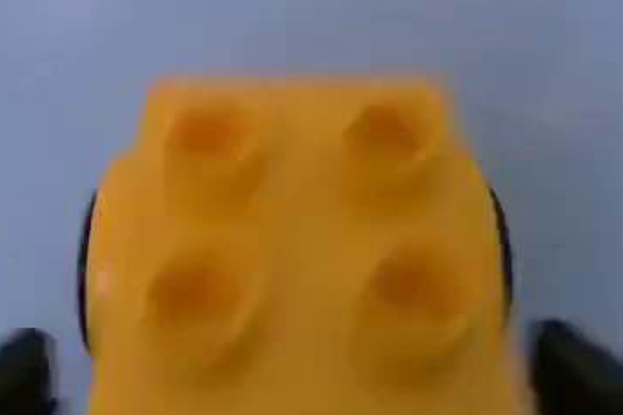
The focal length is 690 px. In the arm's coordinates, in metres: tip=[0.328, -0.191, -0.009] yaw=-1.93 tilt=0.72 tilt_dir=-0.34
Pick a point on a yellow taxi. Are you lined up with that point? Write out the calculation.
Yellow taxi: at (290, 264)
Going straight down, the gripper lands at: (293, 363)
Error right in the picture: about 0.000 m
Error up in the picture: about 0.013 m
Picture right, in the arm's axes = (cos(yaw), sin(yaw)) = (cos(-1.93), sin(-1.93)) = (-0.352, -0.936)
Picture up, in the arm's axes = (-sin(yaw), cos(yaw)) = (0.936, -0.352)
Move = error right * picture right + error up * picture up = 0.000 * (-0.352, -0.936) + 0.013 * (0.936, -0.352) = (0.012, -0.005) m
New position = tip + move = (0.328, -0.191) + (0.012, -0.005) = (0.340, -0.196) m
Length of the move = sqrt(0.012^2 + (-0.005)^2) = 0.013 m
Lined up (within 0.02 m)? 0.013 < 0.02, so yes
